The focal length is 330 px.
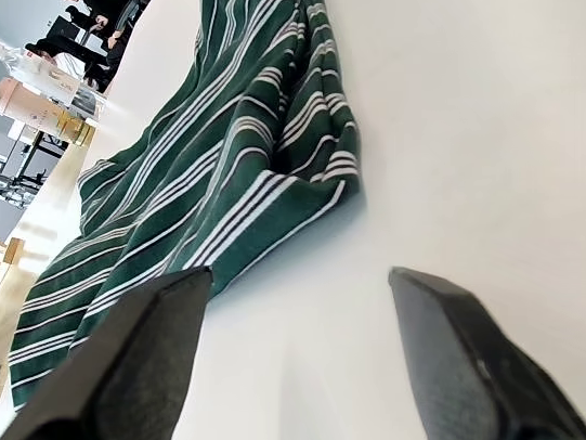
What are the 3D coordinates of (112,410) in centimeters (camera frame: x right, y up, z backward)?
(-3.0, -3.1, -5.1)

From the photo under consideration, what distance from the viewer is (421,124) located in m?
0.130

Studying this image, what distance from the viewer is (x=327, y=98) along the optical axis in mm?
164

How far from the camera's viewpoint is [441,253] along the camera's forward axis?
104mm

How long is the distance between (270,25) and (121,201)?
0.205 meters

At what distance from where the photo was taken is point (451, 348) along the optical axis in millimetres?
62

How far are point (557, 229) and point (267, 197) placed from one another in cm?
9.0

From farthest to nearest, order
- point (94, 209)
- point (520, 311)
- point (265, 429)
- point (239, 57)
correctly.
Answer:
point (94, 209), point (239, 57), point (265, 429), point (520, 311)

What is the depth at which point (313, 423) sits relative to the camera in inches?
4.23

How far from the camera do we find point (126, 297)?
7.1 cm

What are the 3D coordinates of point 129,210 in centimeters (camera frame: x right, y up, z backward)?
(-14.5, 0.8, -29.2)

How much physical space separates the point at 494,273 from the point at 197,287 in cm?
8.3

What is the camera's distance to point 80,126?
752mm

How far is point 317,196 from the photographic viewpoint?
0.426 ft

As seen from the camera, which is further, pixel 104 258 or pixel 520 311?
pixel 104 258

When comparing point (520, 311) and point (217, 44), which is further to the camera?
point (217, 44)

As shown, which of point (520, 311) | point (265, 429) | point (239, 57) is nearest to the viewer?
point (520, 311)

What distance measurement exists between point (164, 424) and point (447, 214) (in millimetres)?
100

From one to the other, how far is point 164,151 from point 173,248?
11.6 centimetres

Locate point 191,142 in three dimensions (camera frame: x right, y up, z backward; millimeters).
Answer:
(-72, 54, -236)

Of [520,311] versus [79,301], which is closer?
[520,311]

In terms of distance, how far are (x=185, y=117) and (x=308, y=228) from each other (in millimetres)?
185

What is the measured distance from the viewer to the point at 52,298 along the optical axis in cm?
29.1
